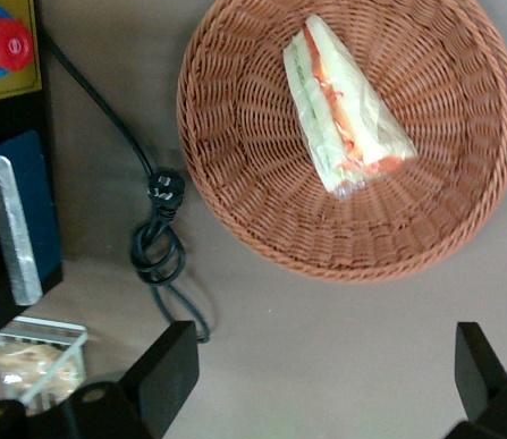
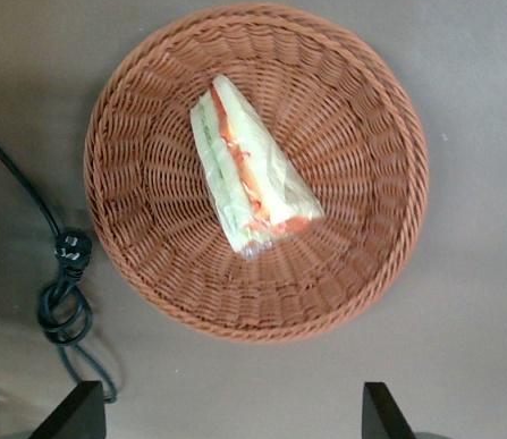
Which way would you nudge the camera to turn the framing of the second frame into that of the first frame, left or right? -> Left.
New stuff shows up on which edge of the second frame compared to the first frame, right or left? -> Right.
